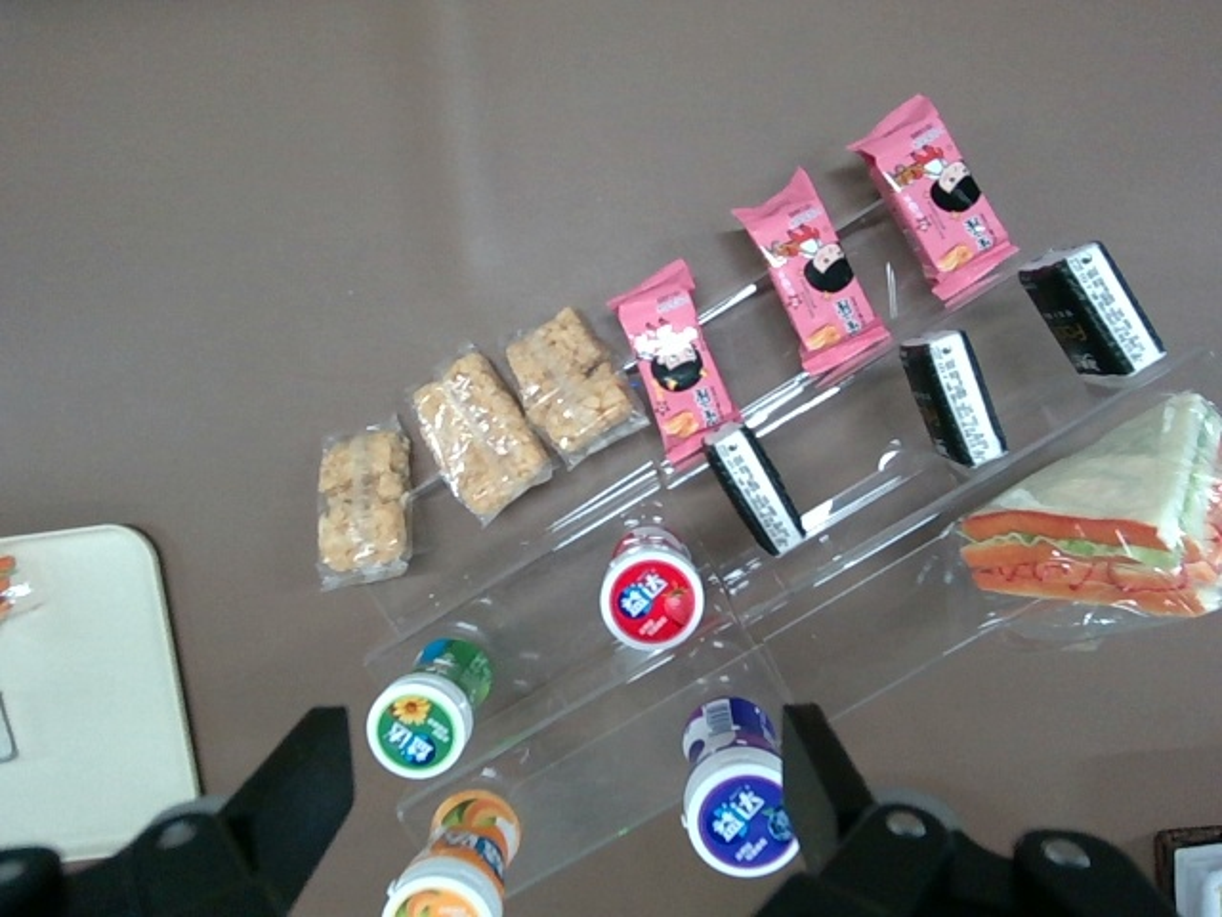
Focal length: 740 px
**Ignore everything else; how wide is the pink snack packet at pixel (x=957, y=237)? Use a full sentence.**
Width-wise, the pink snack packet at pixel (x=957, y=237) comes in at 5.3 cm.

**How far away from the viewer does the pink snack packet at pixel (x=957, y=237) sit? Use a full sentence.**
The distance between the lens and the pink snack packet at pixel (x=957, y=237) is 46.9 cm.

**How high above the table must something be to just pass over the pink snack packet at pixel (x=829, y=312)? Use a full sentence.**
The top of the pink snack packet at pixel (x=829, y=312) is 6.6 cm above the table.

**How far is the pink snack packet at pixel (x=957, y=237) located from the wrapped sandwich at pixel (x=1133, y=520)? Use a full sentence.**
The distance of the pink snack packet at pixel (x=957, y=237) from the wrapped sandwich at pixel (x=1133, y=520) is about 23.6 cm.

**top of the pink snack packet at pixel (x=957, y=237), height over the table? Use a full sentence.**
The top of the pink snack packet at pixel (x=957, y=237) is 6.4 cm above the table.

